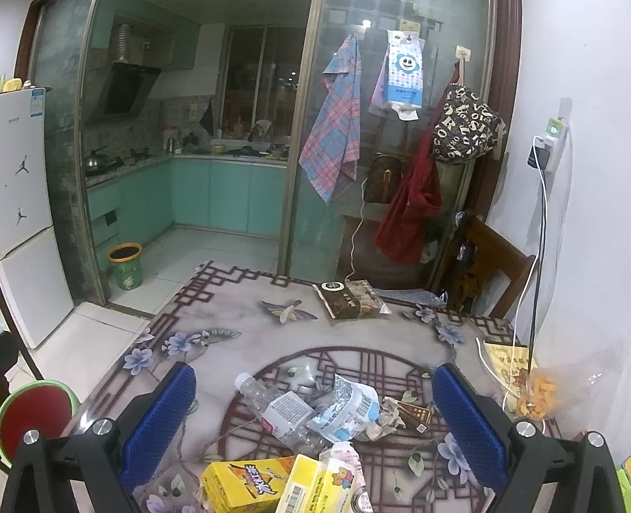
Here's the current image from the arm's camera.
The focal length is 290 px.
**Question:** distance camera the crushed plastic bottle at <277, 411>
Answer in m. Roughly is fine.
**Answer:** 0.35 m

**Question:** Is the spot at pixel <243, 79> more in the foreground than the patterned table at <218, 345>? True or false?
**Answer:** false

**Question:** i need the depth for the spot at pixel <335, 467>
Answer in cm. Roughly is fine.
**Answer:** 26 cm

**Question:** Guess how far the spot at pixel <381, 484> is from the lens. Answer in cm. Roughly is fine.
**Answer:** 30 cm

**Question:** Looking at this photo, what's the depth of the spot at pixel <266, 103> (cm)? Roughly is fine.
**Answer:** 280 cm

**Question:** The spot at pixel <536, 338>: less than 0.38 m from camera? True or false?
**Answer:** false

